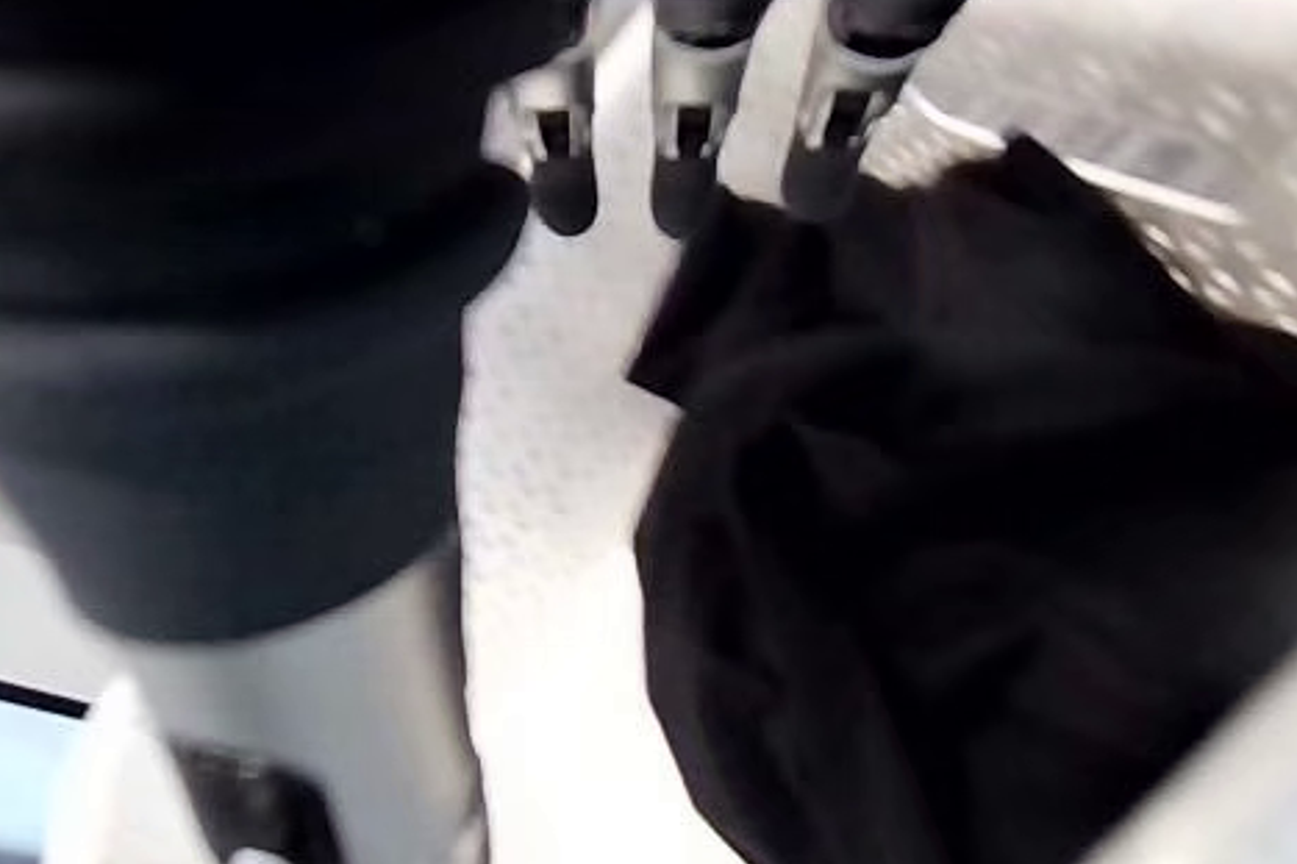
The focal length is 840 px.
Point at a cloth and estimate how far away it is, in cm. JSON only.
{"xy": [920, 598], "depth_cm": 20.1}
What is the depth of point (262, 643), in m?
0.06
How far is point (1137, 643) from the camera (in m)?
0.18
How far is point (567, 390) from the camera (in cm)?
30.4
